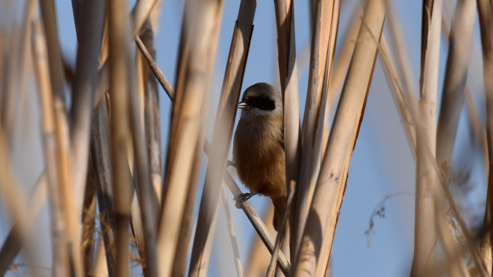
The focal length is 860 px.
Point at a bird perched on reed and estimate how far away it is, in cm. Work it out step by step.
Location: (261, 146)
Edges: (258, 82), (276, 228)
Span in pixels = √((276 - 258)² + (228 - 82)²) = 147 px
Real span ≈ 9.3 cm
Depth = focal length × real span / span in pixels = 860 × 9.3 / 147 = 54.4 cm
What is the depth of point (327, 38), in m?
0.335
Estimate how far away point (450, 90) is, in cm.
33.8
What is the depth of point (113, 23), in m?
0.295
